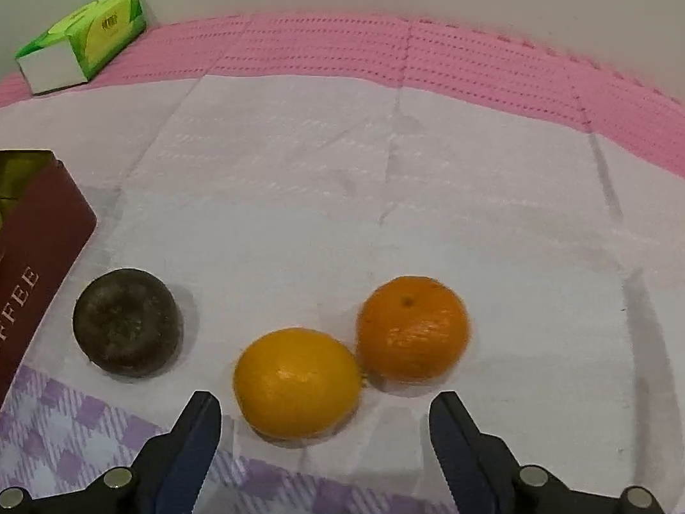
The distance of the dark brown fruit at x=129, y=322 from the deeper orange mandarin at x=413, y=325 is about 10.1 centimeters.
The real width of the deeper orange mandarin is roughly 3.9 centimeters.
Relative to the camera, the dark brown fruit sits at a depth of 13.4 centimeters.
The deeper orange mandarin lies at roughly 12.2 centimeters from the camera.
